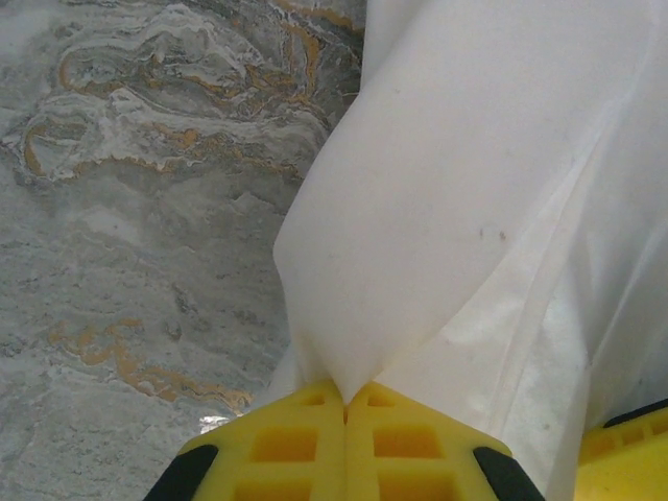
Euclidean the white cloth @ (470, 188)–pixel (245, 318) (centimetres):
9
3D dist pixel (85, 281) to pixel (587, 208) (centimetres):
17
the white cloth @ (470, 188) depth value (centimetres):
14
measured depth of pixel (587, 208) (centimetres):
15
pixel (40, 54) z-depth (centimetres):
12
Euclidean distance pixel (38, 397) to pixel (40, 54) (centimetres):
10
pixel (245, 318) camera depth (centimetres):
14
far object pixel (618, 364) vs pixel (85, 281):
pixel (618, 364)
